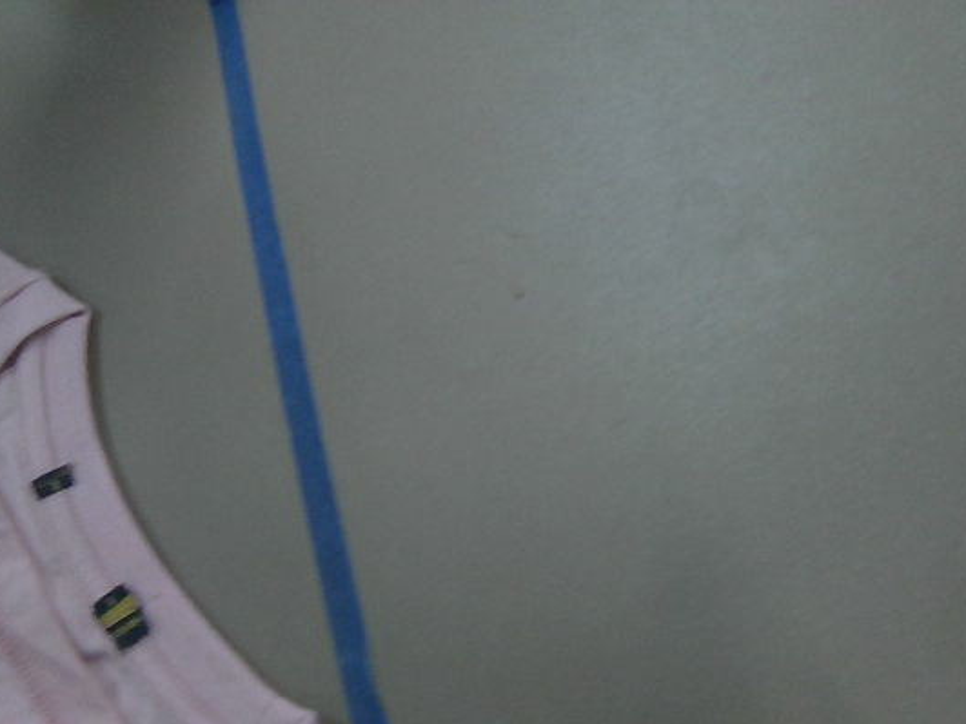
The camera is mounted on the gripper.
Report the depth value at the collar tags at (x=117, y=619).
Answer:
Around 24.4 centimeters
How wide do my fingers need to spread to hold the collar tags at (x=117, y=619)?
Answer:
Around 1.3 centimeters
